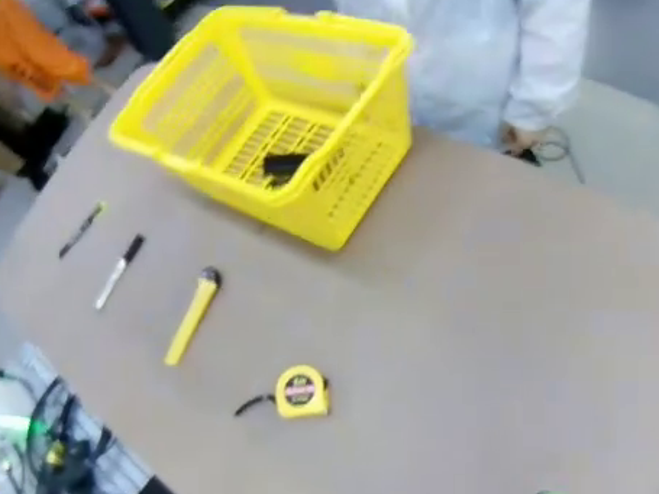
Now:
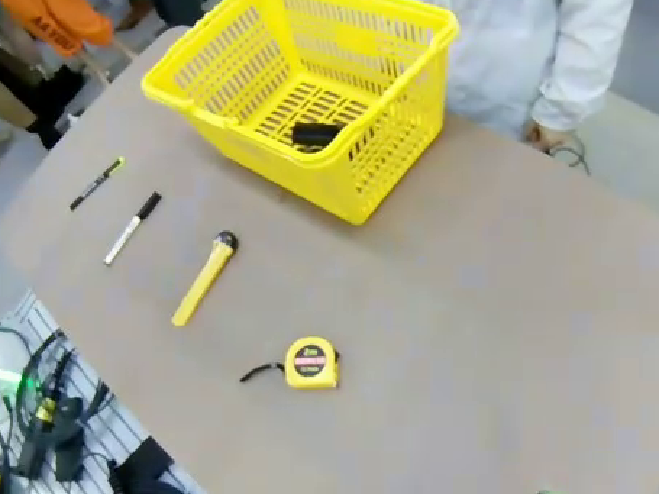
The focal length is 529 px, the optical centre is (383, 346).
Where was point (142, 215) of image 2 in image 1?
[128, 257]
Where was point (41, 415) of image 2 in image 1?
[51, 458]
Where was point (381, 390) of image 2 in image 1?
[370, 413]
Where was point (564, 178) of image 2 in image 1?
[537, 182]
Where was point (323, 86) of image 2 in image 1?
[292, 113]
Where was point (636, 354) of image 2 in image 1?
[623, 354]
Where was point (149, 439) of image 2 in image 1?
[155, 477]
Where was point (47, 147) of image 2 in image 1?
[37, 190]
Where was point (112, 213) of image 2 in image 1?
[98, 259]
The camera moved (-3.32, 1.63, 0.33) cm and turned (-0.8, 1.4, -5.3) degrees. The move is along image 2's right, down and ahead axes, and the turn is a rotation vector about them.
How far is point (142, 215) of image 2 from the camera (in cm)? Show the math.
In image 1: (128, 257)
Lens distortion: too large to triangulate
Estimated depth ≈ 74.6 cm
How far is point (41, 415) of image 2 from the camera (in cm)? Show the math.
In image 1: (51, 458)
Lens distortion: too large to triangulate
Estimated depth ≈ 81.7 cm
